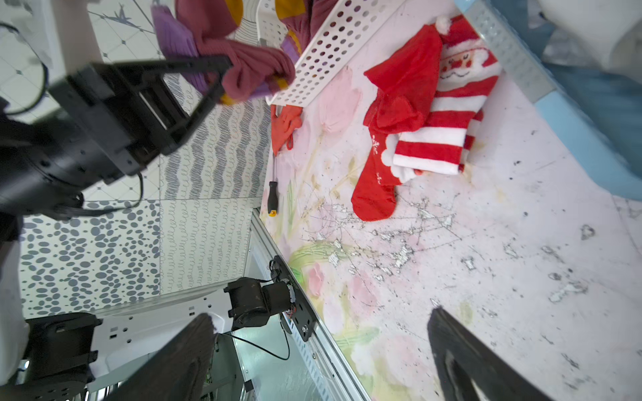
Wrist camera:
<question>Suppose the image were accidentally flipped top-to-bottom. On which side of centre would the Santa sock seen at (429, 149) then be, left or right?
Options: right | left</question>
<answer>right</answer>
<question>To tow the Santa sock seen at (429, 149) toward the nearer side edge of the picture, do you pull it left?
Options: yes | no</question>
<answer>no</answer>
